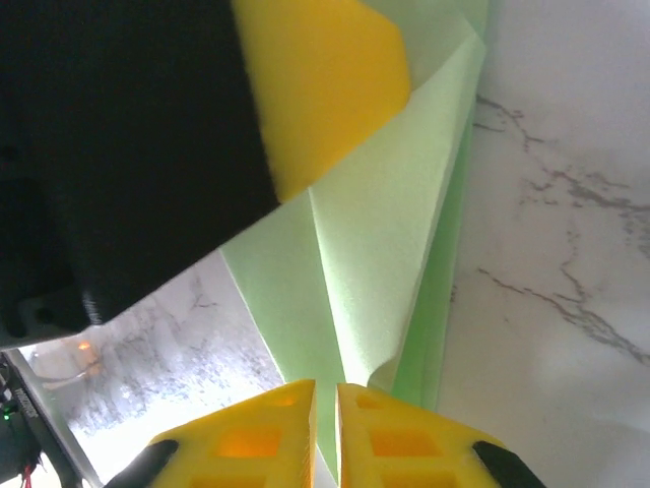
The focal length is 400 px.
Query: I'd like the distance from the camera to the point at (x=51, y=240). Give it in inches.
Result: It's roughly 2.6 inches from the lens.
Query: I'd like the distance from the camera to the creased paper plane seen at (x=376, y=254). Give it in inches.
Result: It's roughly 4.0 inches from the lens.
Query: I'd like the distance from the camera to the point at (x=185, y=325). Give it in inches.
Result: It's roughly 6.5 inches from the lens.
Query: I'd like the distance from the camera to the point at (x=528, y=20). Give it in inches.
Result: It's roughly 2.9 inches from the lens.
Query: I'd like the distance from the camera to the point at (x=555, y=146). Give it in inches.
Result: It's roughly 2.9 inches from the lens.
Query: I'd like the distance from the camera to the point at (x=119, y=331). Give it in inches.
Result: It's roughly 8.3 inches from the lens.
